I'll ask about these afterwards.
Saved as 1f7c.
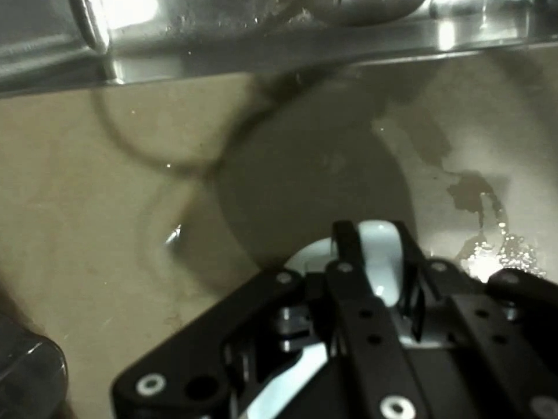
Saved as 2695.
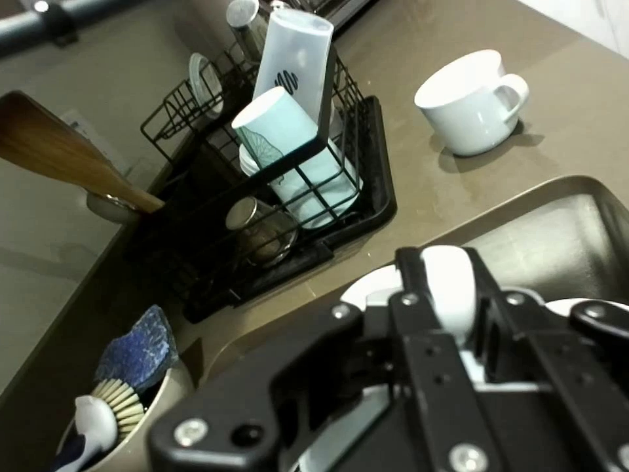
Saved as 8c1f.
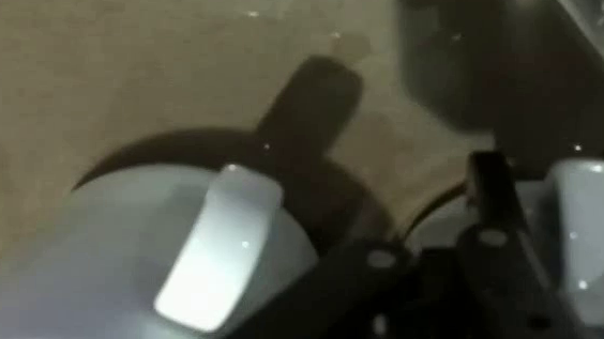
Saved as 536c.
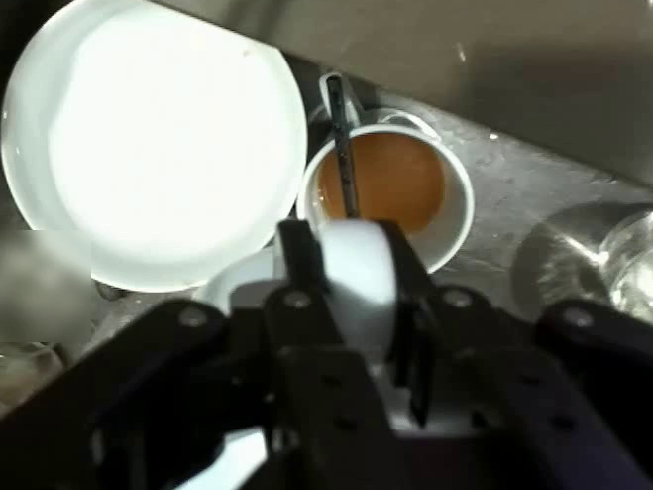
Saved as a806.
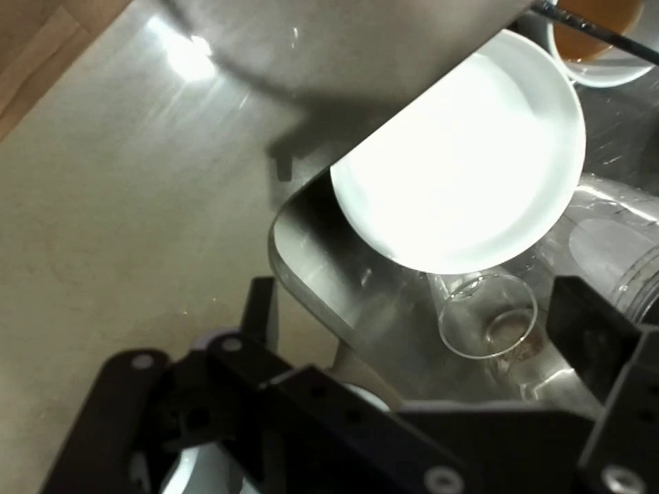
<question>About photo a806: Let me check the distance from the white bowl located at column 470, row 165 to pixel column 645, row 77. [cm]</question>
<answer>16.8</answer>
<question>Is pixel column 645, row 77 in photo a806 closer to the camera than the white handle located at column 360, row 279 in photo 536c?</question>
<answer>nope</answer>
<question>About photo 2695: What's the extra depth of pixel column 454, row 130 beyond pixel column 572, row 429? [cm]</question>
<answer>38.7</answer>
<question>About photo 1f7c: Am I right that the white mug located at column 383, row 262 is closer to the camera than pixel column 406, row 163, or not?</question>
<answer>yep</answer>
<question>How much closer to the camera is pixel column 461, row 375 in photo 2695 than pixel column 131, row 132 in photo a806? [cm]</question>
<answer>11.5</answer>
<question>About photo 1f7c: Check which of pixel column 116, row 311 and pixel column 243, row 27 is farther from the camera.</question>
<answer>pixel column 243, row 27</answer>
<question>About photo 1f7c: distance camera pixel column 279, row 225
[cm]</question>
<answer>22.2</answer>
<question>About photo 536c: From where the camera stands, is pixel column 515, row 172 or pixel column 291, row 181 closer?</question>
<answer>pixel column 291, row 181</answer>
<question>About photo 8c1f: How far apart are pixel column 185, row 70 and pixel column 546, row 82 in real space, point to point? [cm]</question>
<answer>8.7</answer>
